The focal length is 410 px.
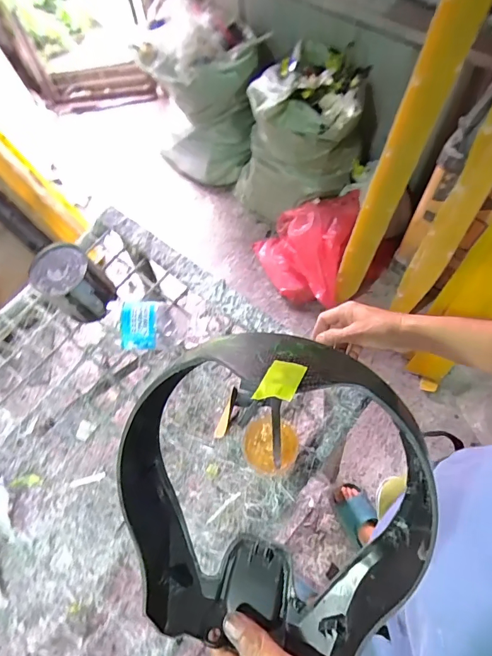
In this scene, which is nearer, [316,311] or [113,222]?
[113,222]

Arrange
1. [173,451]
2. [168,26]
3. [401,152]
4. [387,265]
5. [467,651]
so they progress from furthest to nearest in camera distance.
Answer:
1. [387,265]
2. [168,26]
3. [401,152]
4. [173,451]
5. [467,651]

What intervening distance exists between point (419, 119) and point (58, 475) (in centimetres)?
118.0

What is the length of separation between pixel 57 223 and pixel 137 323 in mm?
1130

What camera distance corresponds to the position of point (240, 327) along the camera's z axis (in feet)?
2.243

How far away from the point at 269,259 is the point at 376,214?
50.3 centimetres

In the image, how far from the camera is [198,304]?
69.8 centimetres

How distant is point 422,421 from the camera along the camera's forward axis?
53.40 inches

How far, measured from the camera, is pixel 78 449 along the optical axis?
2.131 feet

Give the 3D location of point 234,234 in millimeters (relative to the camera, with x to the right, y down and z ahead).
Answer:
(-51, -405, 1775)

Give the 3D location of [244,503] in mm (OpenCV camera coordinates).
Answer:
(-2, 247, 577)

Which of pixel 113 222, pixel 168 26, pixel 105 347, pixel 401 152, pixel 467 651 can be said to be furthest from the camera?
pixel 168 26

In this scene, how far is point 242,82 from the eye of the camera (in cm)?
133.0

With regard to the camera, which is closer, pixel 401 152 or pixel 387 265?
pixel 401 152

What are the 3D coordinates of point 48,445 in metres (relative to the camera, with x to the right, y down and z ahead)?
(-0.317, 0.189, 0.657)

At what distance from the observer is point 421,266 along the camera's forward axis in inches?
49.71

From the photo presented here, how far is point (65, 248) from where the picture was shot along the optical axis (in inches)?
25.79

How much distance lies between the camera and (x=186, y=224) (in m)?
1.789

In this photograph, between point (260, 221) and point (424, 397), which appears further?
point (260, 221)

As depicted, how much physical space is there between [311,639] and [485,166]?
105.6 cm

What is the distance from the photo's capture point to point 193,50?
139.3cm

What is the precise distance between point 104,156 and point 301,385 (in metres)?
2.097

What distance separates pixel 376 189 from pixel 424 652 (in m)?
1.092
